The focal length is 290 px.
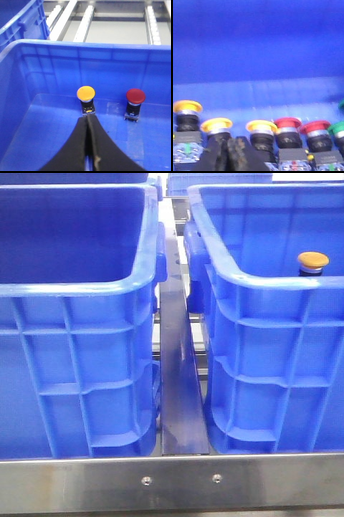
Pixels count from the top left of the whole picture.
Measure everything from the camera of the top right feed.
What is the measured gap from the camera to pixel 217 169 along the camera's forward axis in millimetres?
86

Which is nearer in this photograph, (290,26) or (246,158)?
(246,158)

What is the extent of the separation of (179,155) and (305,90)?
0.203 m

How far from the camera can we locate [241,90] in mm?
418

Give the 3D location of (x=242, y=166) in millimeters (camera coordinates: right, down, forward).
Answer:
(-5, 24, 88)

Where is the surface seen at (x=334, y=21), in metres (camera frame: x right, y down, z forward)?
(0.087, -0.074, 0.358)

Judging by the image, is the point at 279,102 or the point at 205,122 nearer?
the point at 205,122

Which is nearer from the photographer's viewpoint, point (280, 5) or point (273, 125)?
point (280, 5)

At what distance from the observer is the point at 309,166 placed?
34.1 centimetres

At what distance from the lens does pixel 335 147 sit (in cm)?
37.0

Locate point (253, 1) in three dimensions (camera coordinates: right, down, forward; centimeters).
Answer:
(-0.6, -8.7, 31.1)

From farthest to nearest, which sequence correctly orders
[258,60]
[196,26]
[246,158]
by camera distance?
[258,60] → [196,26] → [246,158]

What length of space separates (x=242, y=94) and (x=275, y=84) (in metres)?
0.052

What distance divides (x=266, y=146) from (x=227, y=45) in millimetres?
128

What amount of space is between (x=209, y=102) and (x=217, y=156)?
1.021 feet

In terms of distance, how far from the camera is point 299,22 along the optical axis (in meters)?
0.348

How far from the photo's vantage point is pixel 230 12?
0.316 metres

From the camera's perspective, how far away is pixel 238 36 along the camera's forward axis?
34.7 centimetres

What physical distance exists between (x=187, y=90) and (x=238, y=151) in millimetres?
318

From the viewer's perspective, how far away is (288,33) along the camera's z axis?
0.359 metres

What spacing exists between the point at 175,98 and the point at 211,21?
0.421ft

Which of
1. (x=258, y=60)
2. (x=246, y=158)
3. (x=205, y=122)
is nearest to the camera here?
(x=246, y=158)

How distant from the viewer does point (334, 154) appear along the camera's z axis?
1.156 ft
